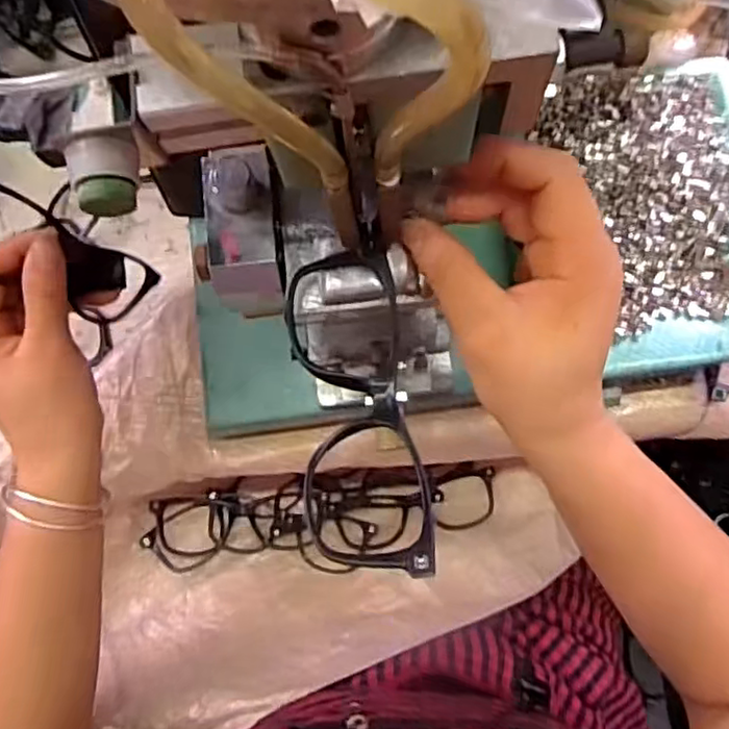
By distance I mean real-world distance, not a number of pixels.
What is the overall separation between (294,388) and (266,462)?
74mm

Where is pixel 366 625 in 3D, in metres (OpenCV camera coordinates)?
(0.001, 0.197, 0.509)

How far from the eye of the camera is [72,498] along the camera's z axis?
1.240 feet

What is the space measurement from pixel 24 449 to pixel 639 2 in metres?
0.415

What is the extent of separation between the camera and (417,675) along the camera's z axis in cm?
43.9

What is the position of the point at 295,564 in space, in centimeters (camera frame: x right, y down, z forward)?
(-5.7, 16.5, 55.4)

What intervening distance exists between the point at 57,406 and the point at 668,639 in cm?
34.0

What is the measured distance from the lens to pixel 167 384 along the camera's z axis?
473 mm

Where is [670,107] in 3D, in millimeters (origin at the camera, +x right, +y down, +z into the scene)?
(187, -157, 414)

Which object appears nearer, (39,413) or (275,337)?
(39,413)

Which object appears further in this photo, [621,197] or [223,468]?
[223,468]

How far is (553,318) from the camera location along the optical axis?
26.4cm

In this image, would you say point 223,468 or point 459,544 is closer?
point 223,468

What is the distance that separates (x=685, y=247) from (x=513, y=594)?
0.939ft

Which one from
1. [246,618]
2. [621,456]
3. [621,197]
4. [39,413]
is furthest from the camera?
[246,618]

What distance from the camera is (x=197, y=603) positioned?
1.776 ft

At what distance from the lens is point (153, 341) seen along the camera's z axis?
47.7 centimetres

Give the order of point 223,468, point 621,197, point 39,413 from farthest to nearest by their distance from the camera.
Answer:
point 223,468 > point 621,197 > point 39,413

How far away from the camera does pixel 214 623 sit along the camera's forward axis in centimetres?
53.0

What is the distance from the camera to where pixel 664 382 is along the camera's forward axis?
1.509 ft

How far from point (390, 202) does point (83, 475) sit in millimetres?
235

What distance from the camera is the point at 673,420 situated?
1.512 ft
